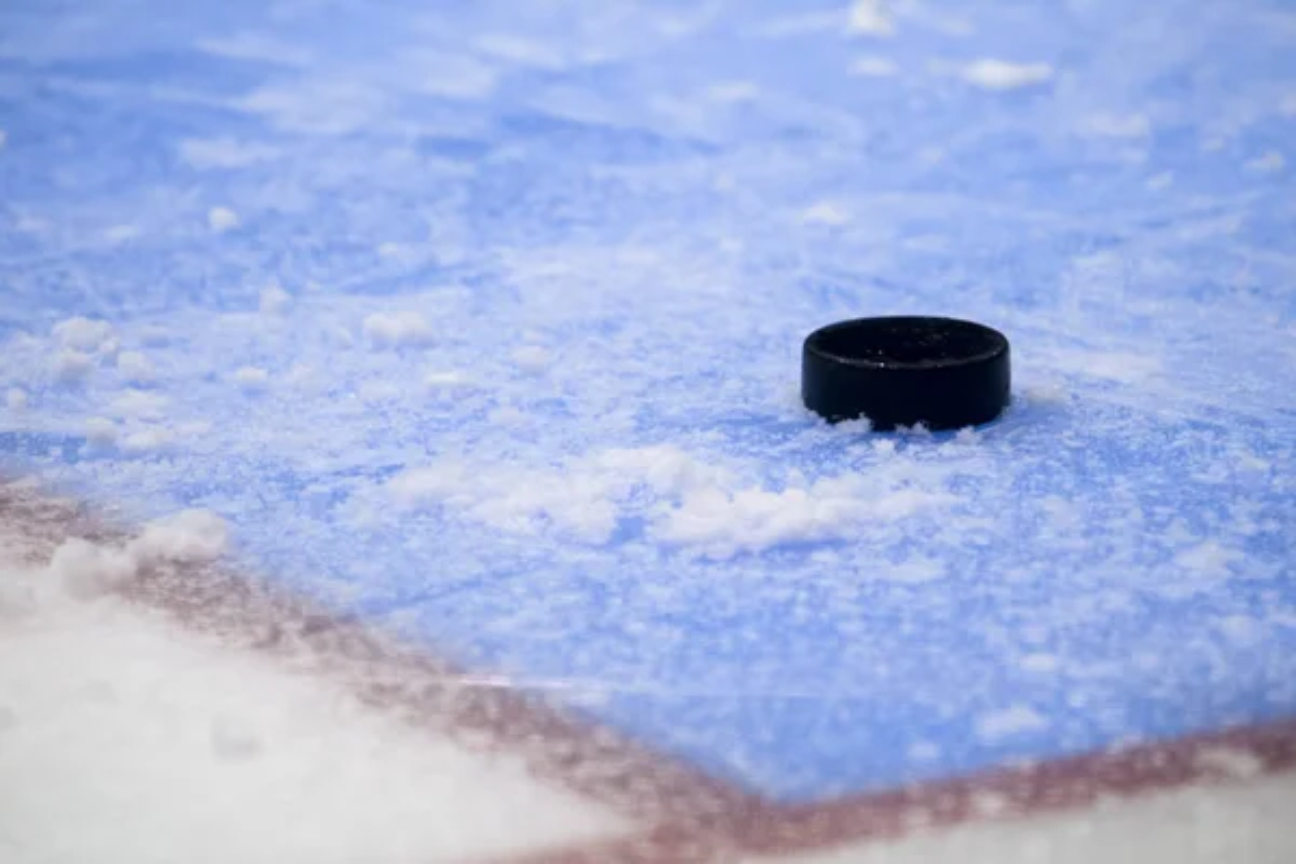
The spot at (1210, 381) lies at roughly 101.1 centimetres from the camera.
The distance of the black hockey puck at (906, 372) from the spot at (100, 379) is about 33.4 centimetres.
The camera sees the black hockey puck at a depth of 93.7 centimetres.
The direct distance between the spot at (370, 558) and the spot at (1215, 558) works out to 27.3 centimetres.
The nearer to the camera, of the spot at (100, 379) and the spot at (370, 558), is the spot at (370, 558).
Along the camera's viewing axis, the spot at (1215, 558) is 82.7 centimetres out.
